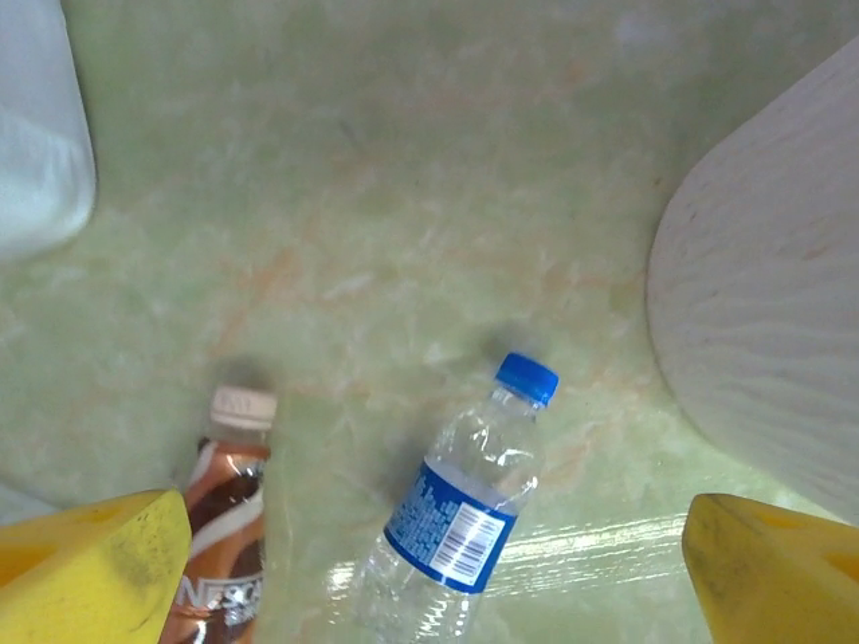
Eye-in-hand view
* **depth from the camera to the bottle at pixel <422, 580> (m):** 0.248
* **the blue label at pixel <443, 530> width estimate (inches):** 2.0
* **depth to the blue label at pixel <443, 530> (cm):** 24.3
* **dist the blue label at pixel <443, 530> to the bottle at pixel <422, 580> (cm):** 2.8
